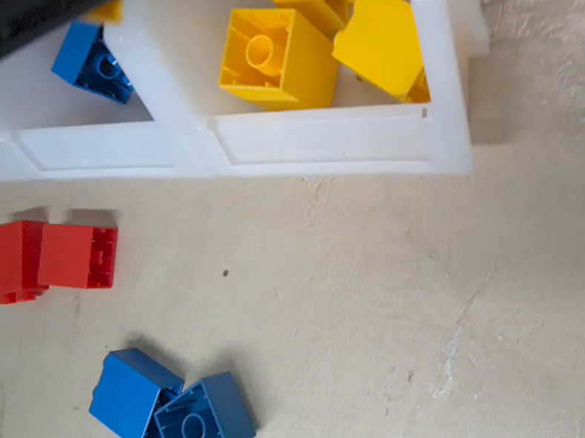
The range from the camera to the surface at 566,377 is 7 inches.
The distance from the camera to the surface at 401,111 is 7 inches.
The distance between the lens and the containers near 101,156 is 11 inches.
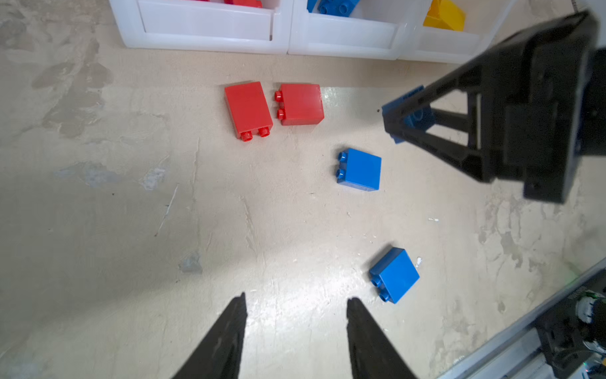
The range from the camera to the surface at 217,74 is 8 inches.
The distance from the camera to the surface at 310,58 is 9 inches.
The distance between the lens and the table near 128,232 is 6 inches.
